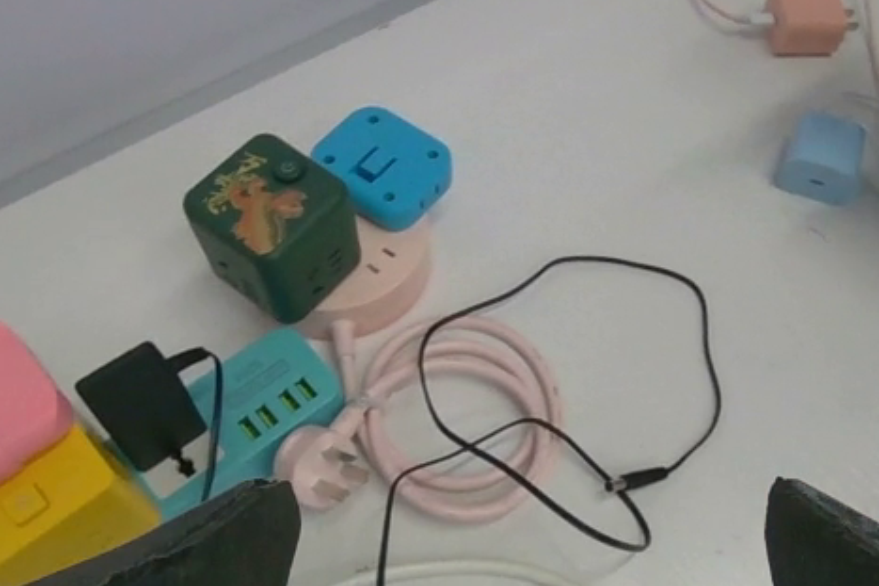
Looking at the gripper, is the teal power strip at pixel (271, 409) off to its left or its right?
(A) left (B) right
A

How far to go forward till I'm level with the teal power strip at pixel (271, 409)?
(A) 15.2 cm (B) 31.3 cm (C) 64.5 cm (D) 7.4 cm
A

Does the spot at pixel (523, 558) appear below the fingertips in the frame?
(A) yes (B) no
A

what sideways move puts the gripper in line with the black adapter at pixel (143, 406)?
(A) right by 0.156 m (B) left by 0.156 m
B

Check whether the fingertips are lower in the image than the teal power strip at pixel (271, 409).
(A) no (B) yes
B

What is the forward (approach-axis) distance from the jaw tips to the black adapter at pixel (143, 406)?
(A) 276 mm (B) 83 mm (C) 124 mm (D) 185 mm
C

